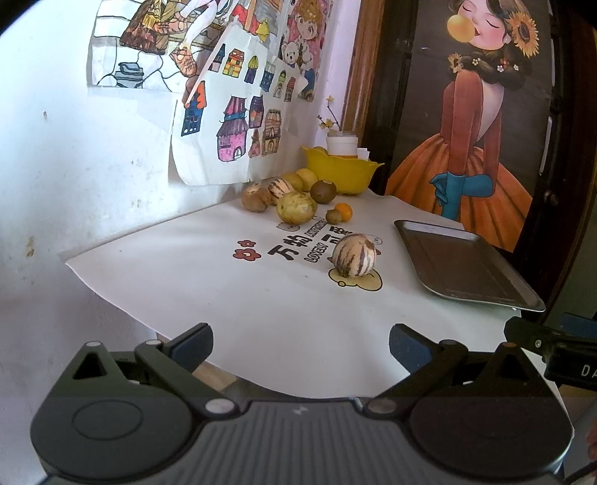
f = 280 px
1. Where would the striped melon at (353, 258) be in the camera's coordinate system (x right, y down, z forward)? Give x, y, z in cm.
(5.4, -0.1, 28.5)
